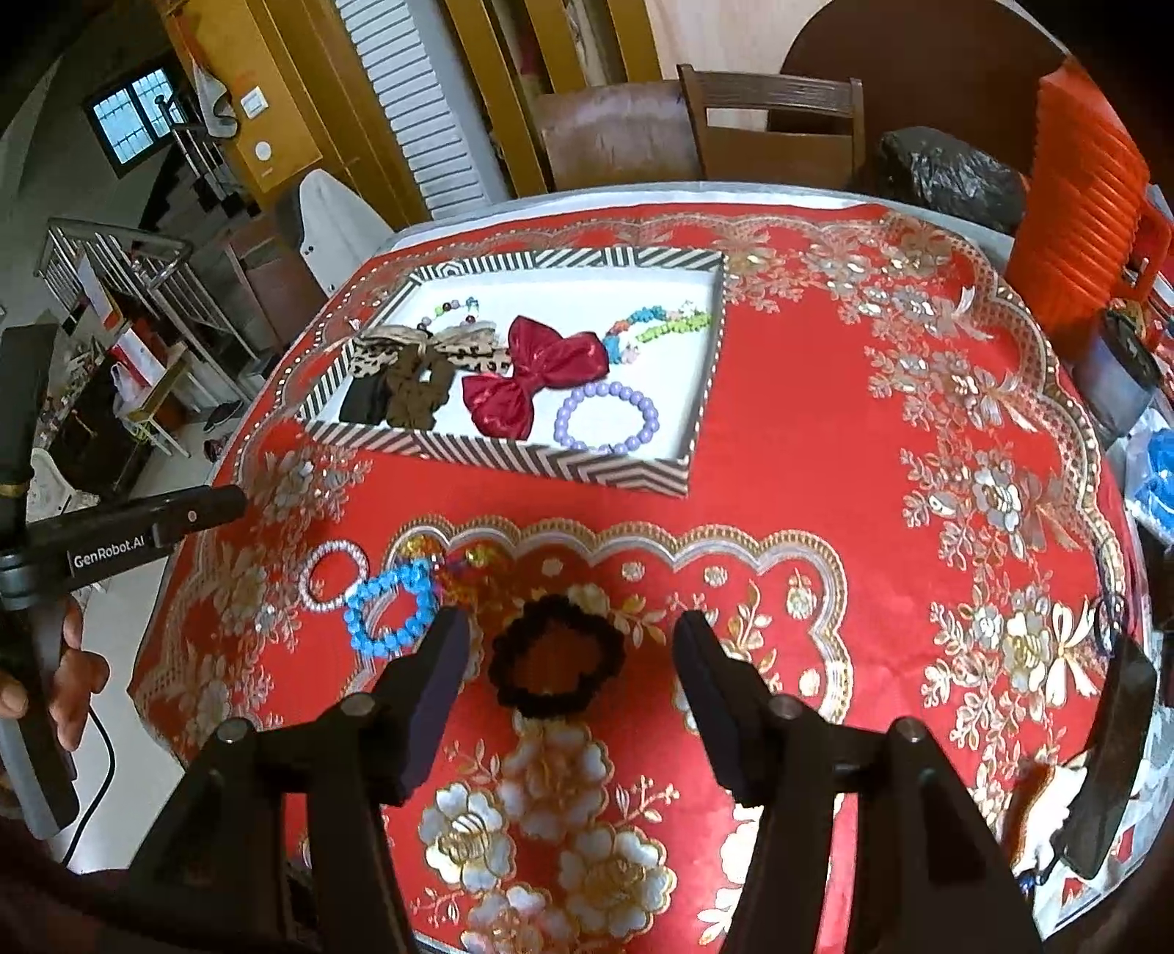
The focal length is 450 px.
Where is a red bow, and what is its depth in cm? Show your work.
Pixel: (548, 359)
Opposite edges: (472, 417), (577, 333)
Size in the image = √((577 - 472)² + (417 - 333)²) = 134 px
Physical size ≈ 9.9 cm
Distance = focal length × physical size / size in the image = 450 × 9.9 / 134 = 33.2 cm
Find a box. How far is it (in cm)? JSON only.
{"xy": [572, 289], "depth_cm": 39.2}
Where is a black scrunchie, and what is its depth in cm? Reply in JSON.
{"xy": [548, 610], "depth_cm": 23.7}
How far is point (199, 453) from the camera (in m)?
1.974
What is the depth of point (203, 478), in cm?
182.2
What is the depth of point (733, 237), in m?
0.402
